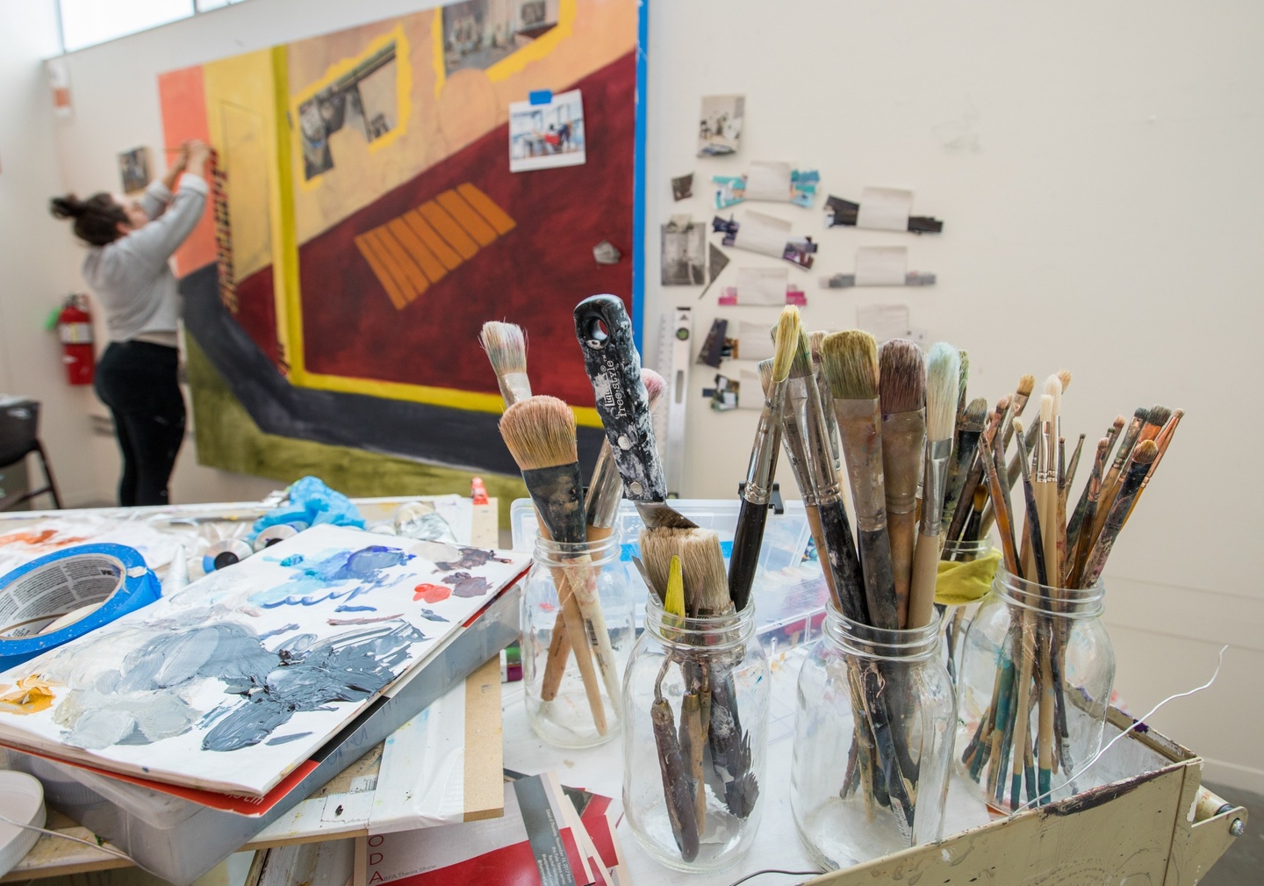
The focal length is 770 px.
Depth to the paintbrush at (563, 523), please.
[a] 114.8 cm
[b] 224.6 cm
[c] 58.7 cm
c
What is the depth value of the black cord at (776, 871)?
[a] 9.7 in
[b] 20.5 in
b
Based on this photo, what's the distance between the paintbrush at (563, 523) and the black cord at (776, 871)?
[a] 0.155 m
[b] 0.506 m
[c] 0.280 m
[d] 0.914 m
c
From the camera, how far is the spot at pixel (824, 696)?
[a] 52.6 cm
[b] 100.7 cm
a
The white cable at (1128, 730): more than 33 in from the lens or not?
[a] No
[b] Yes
a
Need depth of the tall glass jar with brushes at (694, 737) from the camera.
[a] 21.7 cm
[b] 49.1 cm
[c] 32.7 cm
b
